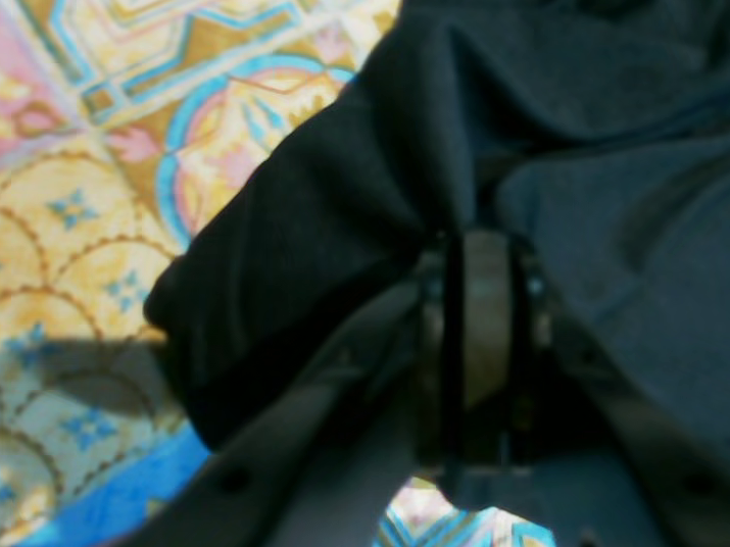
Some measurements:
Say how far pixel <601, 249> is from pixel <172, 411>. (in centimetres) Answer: about 15.3 cm
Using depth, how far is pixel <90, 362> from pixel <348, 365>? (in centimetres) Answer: about 12.5 cm
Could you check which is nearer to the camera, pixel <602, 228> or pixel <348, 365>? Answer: pixel <348, 365>
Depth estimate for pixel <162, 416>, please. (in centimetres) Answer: about 18.3 cm
